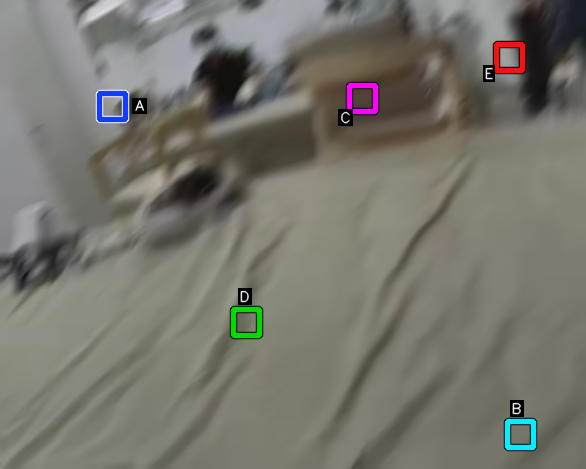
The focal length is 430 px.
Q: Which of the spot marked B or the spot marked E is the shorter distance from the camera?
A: Depth-wise, of the spot marked B and the spot marked E, the nearer is the spot marked B.
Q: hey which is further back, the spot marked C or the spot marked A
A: Checking the spot marked C against the spot marked A, the farther from the camera turns out to be the spot marked A.
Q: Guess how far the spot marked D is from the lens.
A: The range from the camera to the spot marked D is 492 mm.
